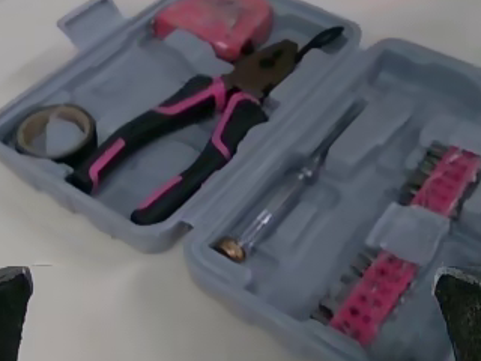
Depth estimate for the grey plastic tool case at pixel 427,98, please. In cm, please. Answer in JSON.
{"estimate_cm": 33.0}
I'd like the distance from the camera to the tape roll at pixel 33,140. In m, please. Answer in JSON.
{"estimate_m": 0.309}
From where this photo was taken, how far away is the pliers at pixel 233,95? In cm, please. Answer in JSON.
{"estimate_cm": 31.6}
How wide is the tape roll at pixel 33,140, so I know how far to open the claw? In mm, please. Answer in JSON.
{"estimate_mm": 43}
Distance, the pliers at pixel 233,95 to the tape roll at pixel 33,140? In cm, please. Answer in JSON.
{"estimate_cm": 10.8}
